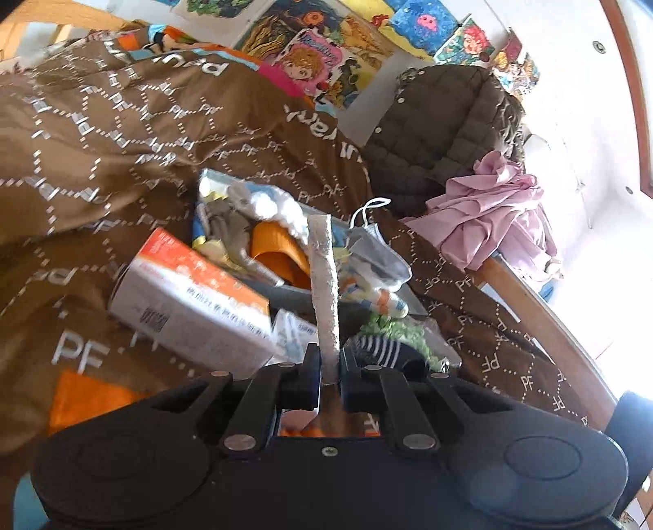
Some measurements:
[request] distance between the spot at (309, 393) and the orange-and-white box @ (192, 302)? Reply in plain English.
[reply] That's roughly 13.8 cm.
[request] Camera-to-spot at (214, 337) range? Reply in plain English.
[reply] Maybe 20.7 cm.
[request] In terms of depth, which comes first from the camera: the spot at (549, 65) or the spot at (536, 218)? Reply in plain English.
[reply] The spot at (536, 218) is closest.
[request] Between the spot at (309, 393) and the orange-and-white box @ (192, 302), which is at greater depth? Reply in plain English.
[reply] I'd go with the orange-and-white box @ (192, 302).
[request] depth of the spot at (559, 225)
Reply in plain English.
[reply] About 203.4 cm from the camera.
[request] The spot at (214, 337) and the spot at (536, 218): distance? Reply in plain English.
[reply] That's roughly 88.8 cm.
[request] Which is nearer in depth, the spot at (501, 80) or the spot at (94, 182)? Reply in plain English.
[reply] Should be the spot at (94, 182).
